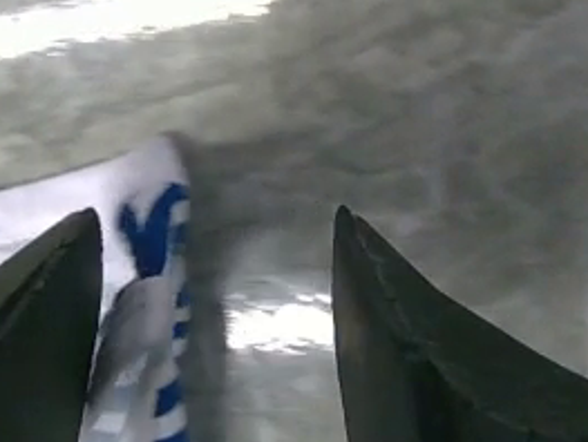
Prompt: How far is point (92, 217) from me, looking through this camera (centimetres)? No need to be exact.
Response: 15

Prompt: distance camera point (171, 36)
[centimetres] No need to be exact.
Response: 16

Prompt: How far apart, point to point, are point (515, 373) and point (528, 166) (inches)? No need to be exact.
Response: 3

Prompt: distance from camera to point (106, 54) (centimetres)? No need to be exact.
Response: 17

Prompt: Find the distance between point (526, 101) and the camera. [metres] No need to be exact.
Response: 0.16

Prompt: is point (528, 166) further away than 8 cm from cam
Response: yes

